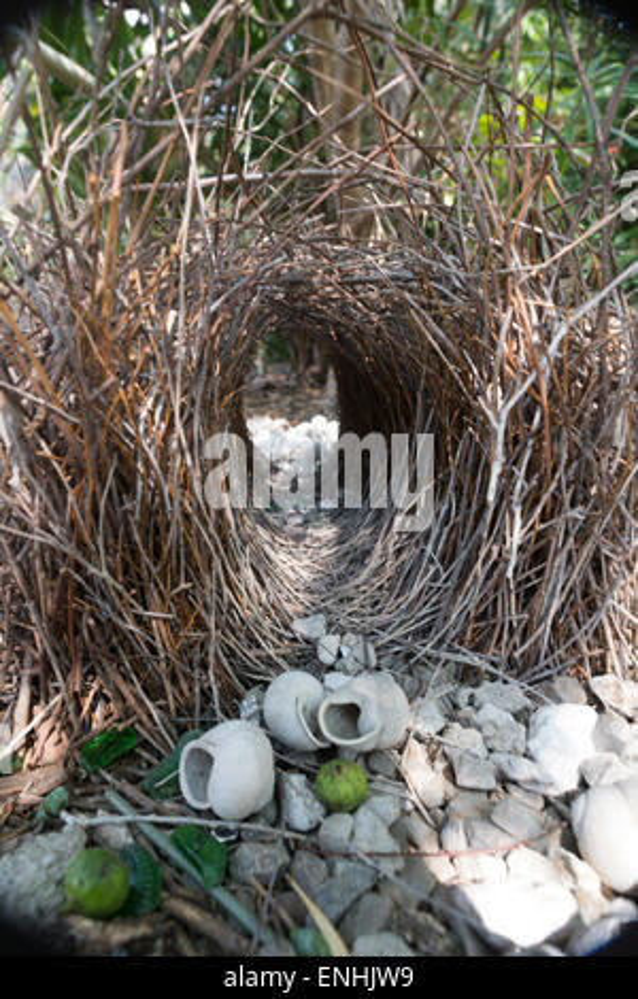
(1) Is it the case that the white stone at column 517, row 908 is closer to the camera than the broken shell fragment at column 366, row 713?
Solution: Yes.
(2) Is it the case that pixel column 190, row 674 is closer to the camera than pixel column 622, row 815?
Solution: No.
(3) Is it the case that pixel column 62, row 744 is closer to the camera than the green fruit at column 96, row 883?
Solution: No.
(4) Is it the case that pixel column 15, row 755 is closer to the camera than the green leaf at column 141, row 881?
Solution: No.
